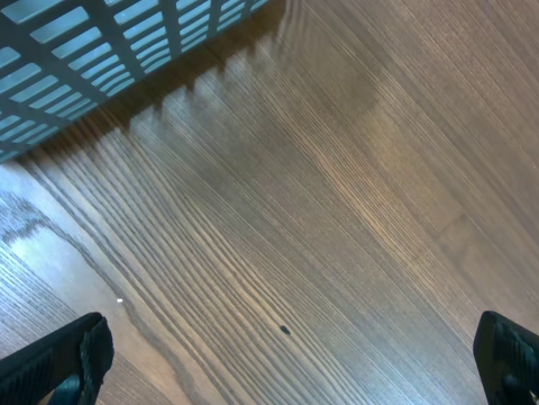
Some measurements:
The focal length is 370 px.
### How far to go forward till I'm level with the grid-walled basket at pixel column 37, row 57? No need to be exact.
~123 mm.

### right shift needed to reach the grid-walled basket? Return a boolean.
False

